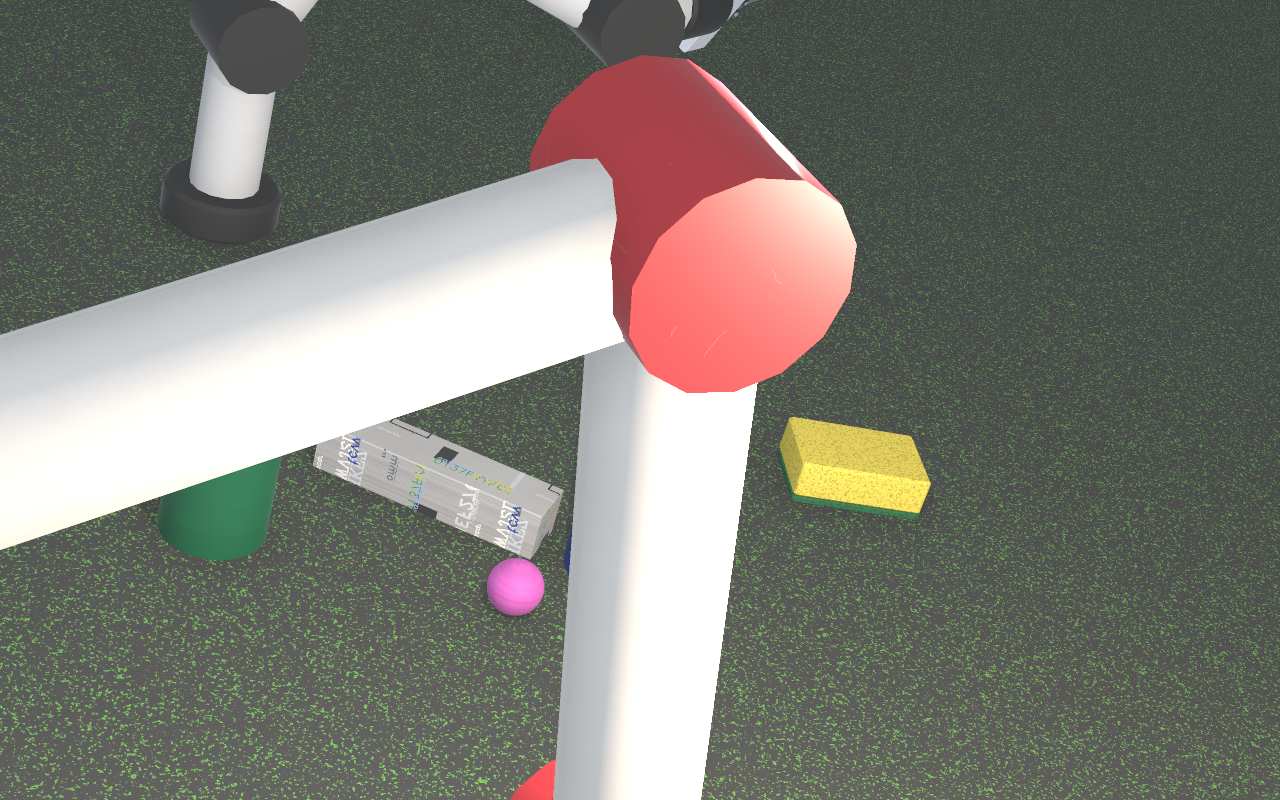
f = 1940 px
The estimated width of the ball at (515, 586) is 0.04m.
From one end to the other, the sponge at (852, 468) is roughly 0.12m.
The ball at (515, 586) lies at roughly 1.32m from the camera.
